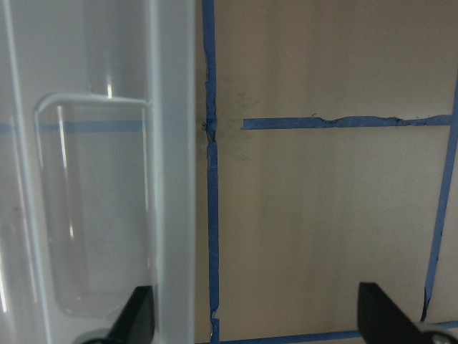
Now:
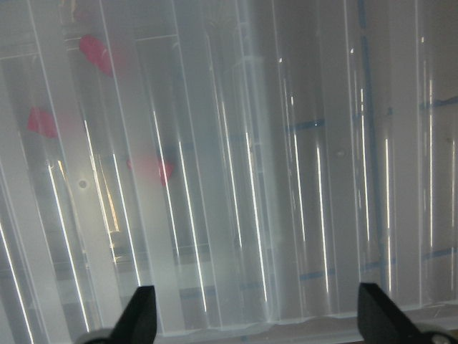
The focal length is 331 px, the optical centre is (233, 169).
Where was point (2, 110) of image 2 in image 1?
out of view
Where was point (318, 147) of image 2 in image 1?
out of view
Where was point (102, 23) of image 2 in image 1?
out of view
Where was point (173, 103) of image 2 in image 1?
out of view
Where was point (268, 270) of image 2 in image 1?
out of view
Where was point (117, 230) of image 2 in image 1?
out of view
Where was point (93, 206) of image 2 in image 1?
out of view
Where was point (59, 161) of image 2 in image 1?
out of view
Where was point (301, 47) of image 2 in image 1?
out of view
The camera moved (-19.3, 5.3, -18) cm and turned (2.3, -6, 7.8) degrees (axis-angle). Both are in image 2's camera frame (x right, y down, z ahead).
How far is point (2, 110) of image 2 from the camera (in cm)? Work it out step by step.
Match in image 1: out of view, so can't triangulate
Estimated depth ≈ 31.5 cm
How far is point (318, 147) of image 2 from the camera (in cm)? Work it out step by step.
Match in image 1: out of view, so can't triangulate
Estimated depth ≈ 31.6 cm
